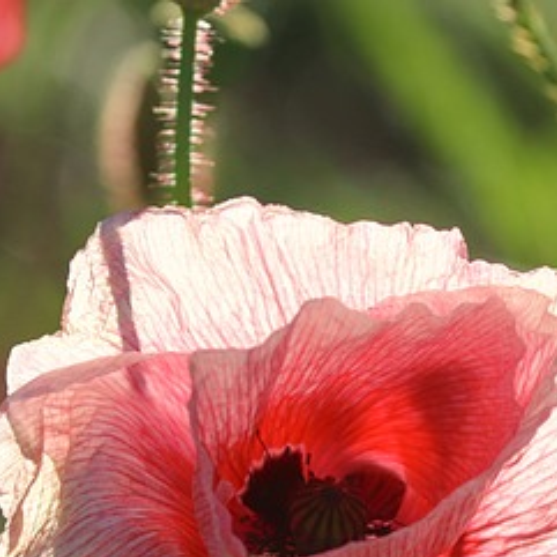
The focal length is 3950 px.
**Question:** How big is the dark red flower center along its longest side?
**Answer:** It's 1.7 cm long.

